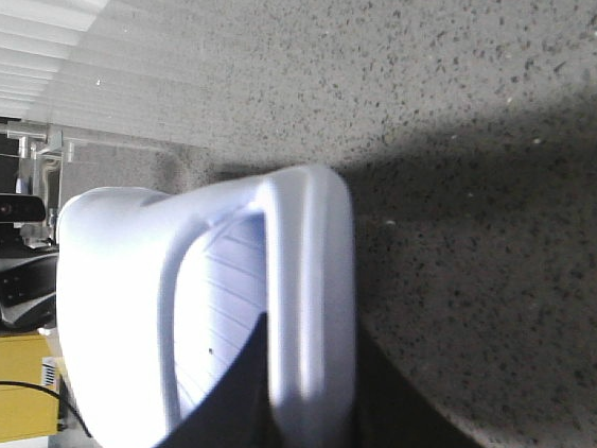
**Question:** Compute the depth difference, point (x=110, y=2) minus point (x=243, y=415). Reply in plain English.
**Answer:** It's 70.4 centimeters deeper.

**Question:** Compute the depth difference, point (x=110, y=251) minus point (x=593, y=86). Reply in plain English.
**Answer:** It's 6.3 centimeters deeper.

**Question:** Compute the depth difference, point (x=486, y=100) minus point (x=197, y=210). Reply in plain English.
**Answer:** It's 5.0 centimeters deeper.

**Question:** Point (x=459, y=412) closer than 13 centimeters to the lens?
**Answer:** no

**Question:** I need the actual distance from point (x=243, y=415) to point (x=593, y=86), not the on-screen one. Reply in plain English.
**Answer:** Somewhere around 14.5 centimeters.

